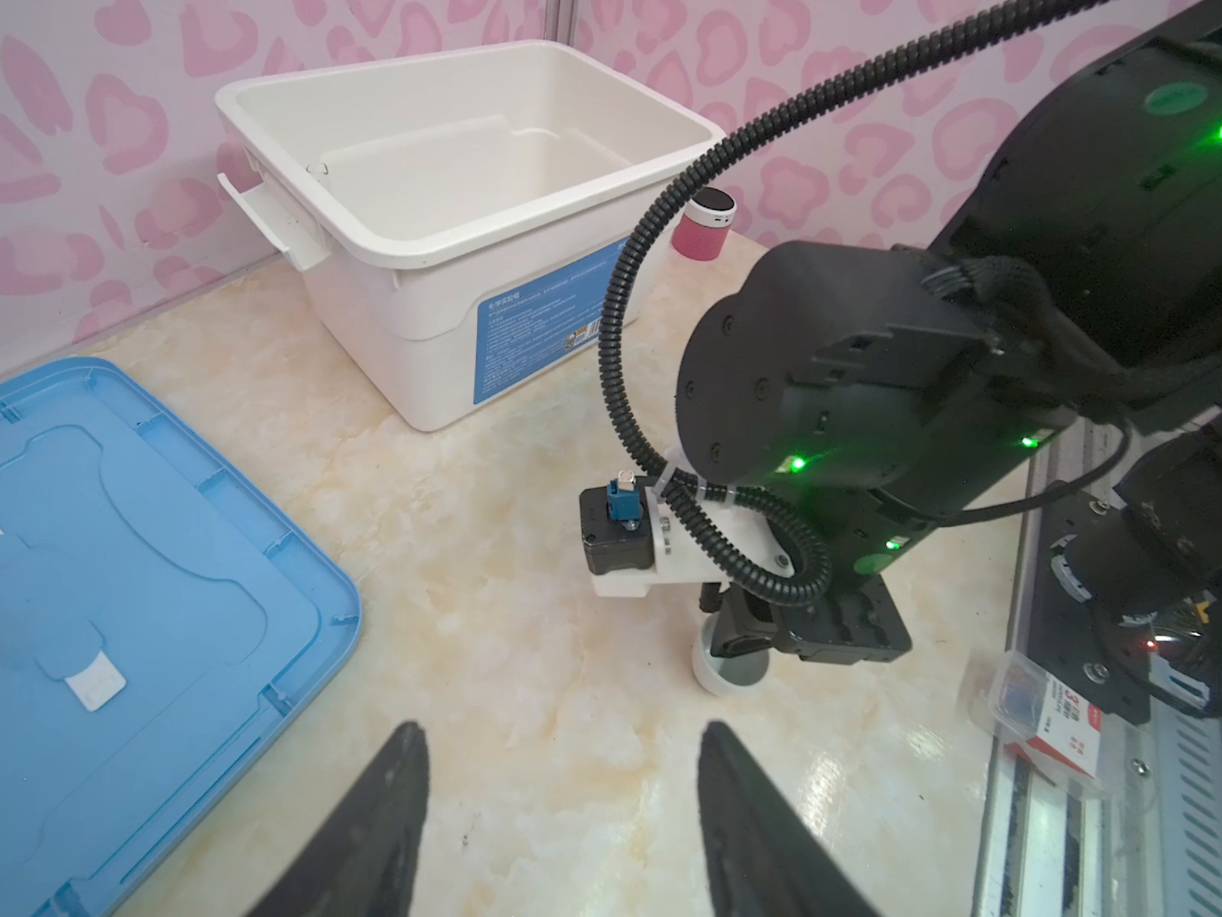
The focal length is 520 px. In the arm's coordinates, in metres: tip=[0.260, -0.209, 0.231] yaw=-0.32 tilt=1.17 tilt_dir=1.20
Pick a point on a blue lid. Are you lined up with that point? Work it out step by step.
Blue lid: at (72, 569)
Spot straight below the gripper: (502, 861)
Error right in the picture ≈ -0.272 m
Error up in the picture ≈ 0.136 m
Picture right, in the arm's axes = (cos(yaw), sin(yaw)) = (cos(-0.32), sin(-0.32)) = (0.949, -0.315)
Picture up, in the arm's axes = (-sin(yaw), cos(yaw)) = (0.315, 0.949)
Move = error right × picture right + error up × picture up = -0.272 × (0.949, -0.315) + 0.136 × (0.315, 0.949) = (-0.215, 0.215) m
Target = tip + move = (0.260, -0.209) + (-0.215, 0.215) = (0.045, 0.006) m
Length of the move = √((-0.215)² + 0.215²) = 0.304 m
Lined up (within 0.02 m)? 0.304 ≥ 0.02, so no
